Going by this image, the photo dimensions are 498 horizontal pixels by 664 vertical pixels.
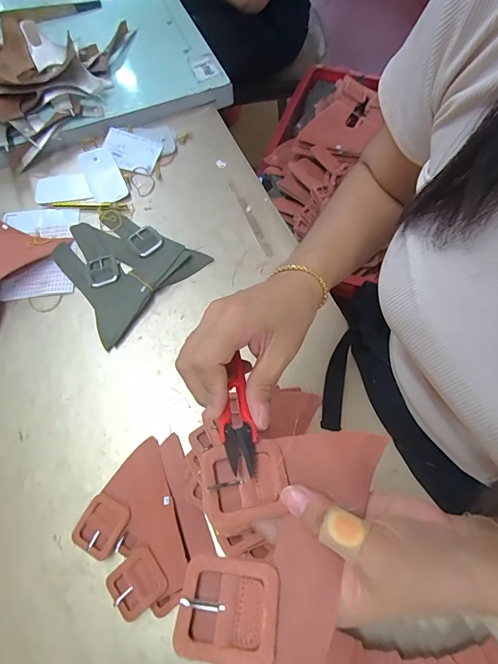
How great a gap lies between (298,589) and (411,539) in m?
0.067

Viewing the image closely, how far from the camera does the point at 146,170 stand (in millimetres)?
588

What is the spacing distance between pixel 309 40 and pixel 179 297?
0.888 metres

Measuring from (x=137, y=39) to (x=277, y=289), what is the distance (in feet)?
2.243

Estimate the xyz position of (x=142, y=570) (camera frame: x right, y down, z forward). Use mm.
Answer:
(-104, 233, 368)

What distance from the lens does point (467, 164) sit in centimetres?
19.4

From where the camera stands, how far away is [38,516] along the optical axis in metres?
0.409

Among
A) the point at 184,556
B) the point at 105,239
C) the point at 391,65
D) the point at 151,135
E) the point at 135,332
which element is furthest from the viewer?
the point at 151,135

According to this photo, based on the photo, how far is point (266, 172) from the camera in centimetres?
79.4

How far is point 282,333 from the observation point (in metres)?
0.263

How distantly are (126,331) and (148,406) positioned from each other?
0.333 feet

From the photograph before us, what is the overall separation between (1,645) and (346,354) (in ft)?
1.496

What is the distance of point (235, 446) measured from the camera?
239mm

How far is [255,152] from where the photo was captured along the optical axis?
5.387 feet

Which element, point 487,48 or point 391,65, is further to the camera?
point 391,65

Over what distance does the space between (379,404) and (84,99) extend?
64.4 centimetres

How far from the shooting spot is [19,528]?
404mm

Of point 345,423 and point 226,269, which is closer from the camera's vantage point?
point 345,423

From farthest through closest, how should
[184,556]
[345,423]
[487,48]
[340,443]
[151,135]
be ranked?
1. [151,135]
2. [345,423]
3. [184,556]
4. [340,443]
5. [487,48]

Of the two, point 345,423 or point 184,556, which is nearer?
point 184,556

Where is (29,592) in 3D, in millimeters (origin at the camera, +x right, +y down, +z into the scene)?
(-222, 264, 383)

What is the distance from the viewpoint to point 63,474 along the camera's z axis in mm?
424

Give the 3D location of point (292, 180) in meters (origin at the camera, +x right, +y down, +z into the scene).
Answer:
(0.084, -0.290, 0.726)
